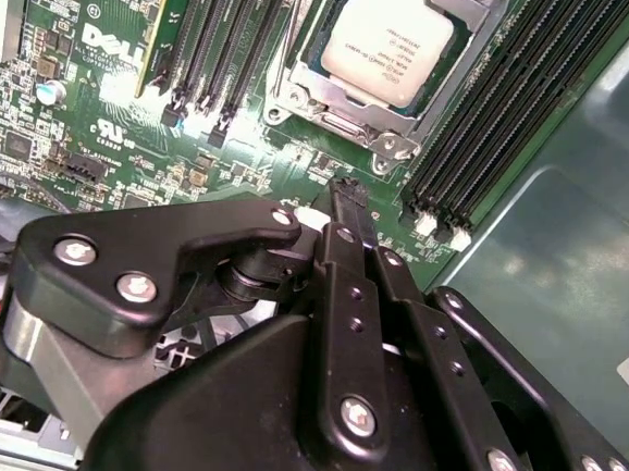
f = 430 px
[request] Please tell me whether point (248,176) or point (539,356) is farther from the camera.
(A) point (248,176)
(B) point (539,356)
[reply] (A) point (248,176)
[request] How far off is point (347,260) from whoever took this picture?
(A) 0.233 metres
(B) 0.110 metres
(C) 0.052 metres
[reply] (B) 0.110 metres
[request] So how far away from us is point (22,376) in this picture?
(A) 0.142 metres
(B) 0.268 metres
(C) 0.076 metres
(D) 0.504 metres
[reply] (C) 0.076 metres
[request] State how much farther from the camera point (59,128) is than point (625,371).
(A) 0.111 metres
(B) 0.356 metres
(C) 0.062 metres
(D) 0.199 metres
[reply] (C) 0.062 metres
